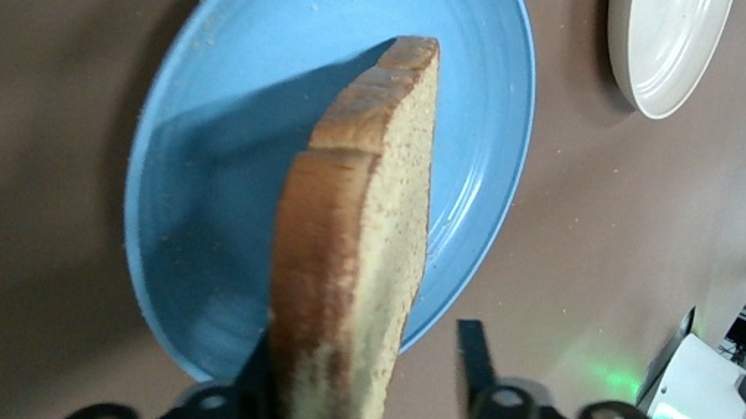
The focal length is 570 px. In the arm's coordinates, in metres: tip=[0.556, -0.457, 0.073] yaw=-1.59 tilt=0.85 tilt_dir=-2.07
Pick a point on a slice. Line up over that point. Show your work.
Slice: at (364, 217)
Spot straight below the gripper: (376, 349)
Offset right in the image ≈ -0.017 m
Offset up in the image ≈ 0.063 m
Image right, in the arm's axes = (cos(yaw), sin(yaw)) = (cos(-1.59), sin(-1.59)) = (-0.019, -1.000)
Image up, in the arm's axes = (-sin(yaw), cos(yaw)) = (1.000, -0.019)
Move = offset right * image right + offset up * image up = -0.017 * (-0.019, -1.000) + 0.063 * (1.000, -0.019) = (0.063, 0.016) m
Goal = tip + move = (0.556, -0.457) + (0.063, 0.016) = (0.619, -0.441) m
Distance to move = sqrt(0.063^2 + 0.016^2) = 0.065 m
Already lined up (within 0.02 m)? 0.065 >= 0.02, so no
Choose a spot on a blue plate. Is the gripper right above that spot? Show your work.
Blue plate: at (307, 27)
Spot straight below the gripper: (376, 349)
Offset right in the image ≈ 0.037 m, ignoring height (the point only appears left of the landing spot because of the viewpoint)
Offset up in the image ≈ 0.076 m
Image right, in the arm's axes = (cos(yaw), sin(yaw)) = (cos(-1.59), sin(-1.59)) = (-0.019, -1.000)
Image up, in the arm's axes = (-sin(yaw), cos(yaw)) = (1.000, -0.019)
Move = offset right * image right + offset up * image up = 0.037 * (-0.019, -1.000) + 0.076 * (1.000, -0.019) = (0.075, -0.038) m
Goal = tip + move = (0.556, -0.457) + (0.075, -0.038) = (0.631, -0.495) m
Distance to move = sqrt(0.075^2 + (-0.038)^2) = 0.084 m
Lined up (within 0.02 m)? 0.084 >= 0.02, so no
